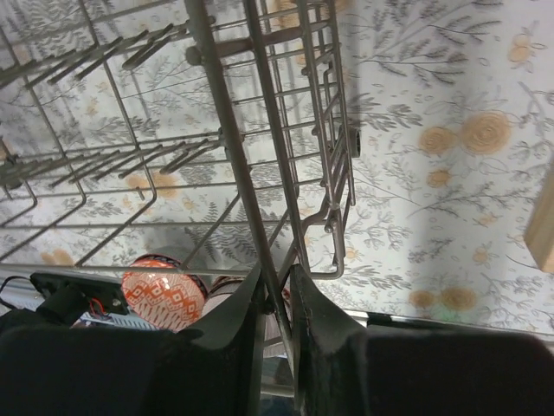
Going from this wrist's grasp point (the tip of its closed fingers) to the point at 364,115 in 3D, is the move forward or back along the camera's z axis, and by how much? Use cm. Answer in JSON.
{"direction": "forward", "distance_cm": 17.4}

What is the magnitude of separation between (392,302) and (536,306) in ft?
0.519

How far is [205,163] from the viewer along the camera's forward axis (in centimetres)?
39.8

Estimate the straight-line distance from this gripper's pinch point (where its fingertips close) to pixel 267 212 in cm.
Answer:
26.7

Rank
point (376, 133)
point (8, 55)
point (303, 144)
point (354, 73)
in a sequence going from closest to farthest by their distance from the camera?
1. point (354, 73)
2. point (376, 133)
3. point (303, 144)
4. point (8, 55)

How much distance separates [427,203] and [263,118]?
190 mm

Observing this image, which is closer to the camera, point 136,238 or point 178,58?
point 178,58

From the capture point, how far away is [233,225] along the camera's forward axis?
0.439 meters

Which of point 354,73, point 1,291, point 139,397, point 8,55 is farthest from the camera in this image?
point 1,291

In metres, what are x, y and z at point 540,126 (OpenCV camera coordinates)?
(0.220, -0.075, 0.290)

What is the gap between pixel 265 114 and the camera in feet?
1.134

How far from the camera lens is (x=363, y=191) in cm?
36.6

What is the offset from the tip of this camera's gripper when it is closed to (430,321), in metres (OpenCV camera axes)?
(0.016, -0.008, -0.115)

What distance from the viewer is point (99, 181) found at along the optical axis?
46.1 centimetres

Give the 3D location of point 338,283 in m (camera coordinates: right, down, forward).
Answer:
(0.072, 0.090, 0.447)

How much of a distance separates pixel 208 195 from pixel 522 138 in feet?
1.086

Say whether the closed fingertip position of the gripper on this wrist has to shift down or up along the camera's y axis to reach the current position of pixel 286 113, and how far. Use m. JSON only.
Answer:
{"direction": "up", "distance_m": 0.119}

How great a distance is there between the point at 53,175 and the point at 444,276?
53.6 cm

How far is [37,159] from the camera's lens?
0.469m

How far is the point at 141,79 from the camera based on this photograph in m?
0.362

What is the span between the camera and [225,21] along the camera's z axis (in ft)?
1.014

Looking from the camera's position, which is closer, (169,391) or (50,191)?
(169,391)

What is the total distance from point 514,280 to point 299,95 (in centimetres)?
31.0

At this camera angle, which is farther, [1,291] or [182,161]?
[1,291]

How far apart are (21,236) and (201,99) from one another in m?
0.461

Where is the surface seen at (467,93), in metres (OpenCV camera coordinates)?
(0.158, -0.104, 0.290)

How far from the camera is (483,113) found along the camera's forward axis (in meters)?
0.296
